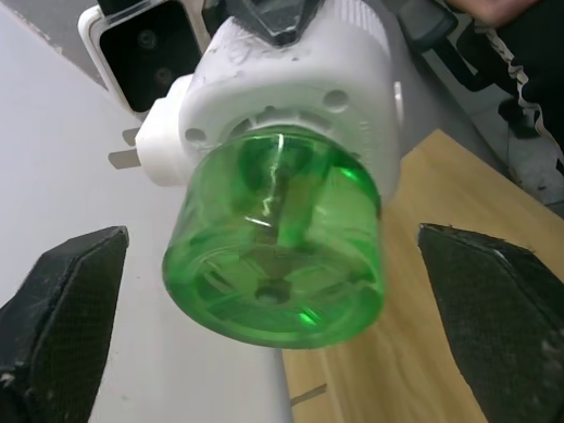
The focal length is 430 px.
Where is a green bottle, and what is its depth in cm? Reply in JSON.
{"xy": [272, 260], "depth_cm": 8.5}
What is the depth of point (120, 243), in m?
0.10
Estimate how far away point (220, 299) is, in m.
0.10
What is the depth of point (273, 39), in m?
0.10
